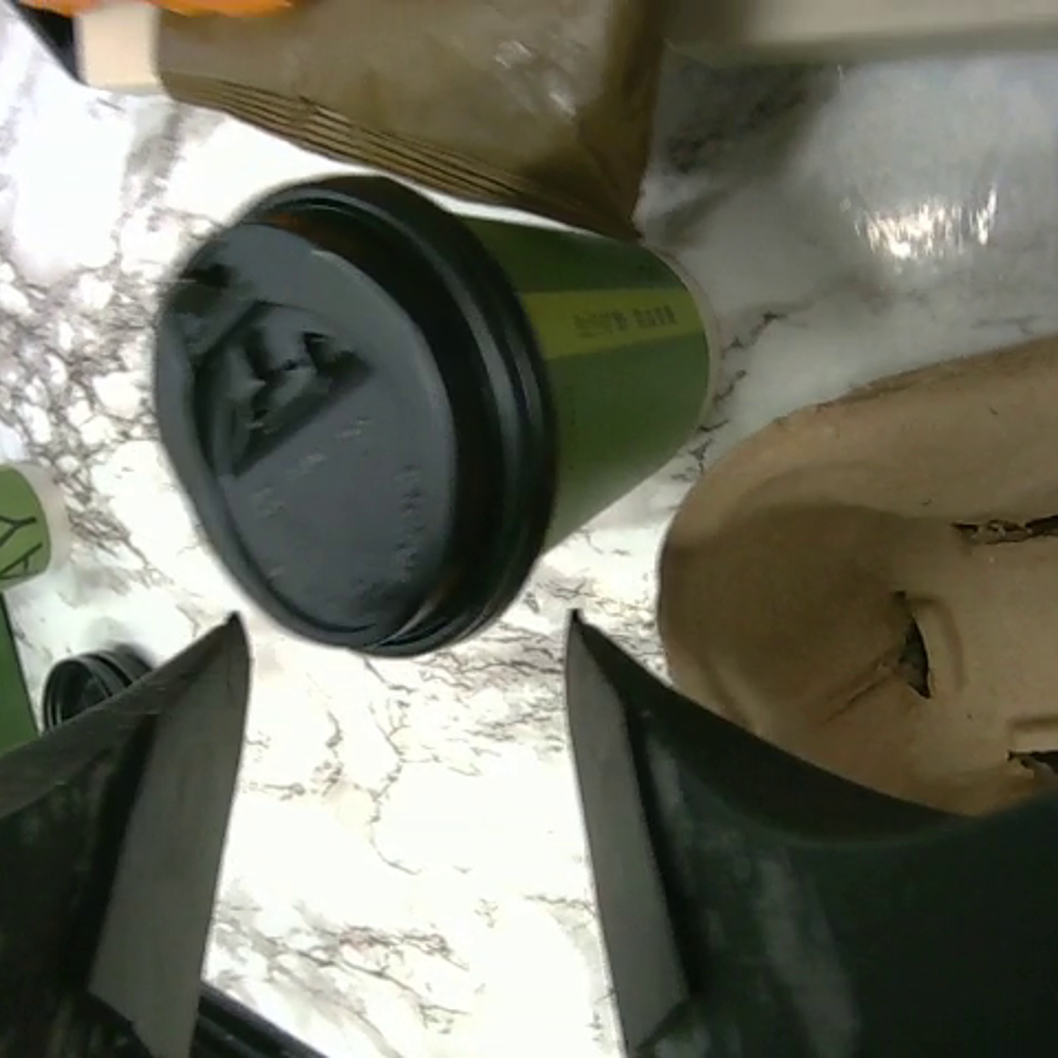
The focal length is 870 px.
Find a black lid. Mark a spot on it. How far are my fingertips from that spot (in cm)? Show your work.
Where the fingertips would meet: pixel (404, 648), depth ≈ 14.9 cm
Black lid: pixel (353, 408), depth ≈ 14.5 cm
Forward = object depth - fingertip depth = 14.5 - 14.9 = -0.4 cm
Right of the fingertips ≈ -0.8 cm
Down from the fingertips ≈ -4.1 cm
Straight-line distance = sqrt(forward^2 + right^2 + down^2) = sqrt((-0.4)^2 + (-0.8)^2 + (-4.1)^2) = 4.2 cm
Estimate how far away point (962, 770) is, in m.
0.167
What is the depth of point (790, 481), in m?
0.133
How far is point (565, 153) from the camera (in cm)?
17.2
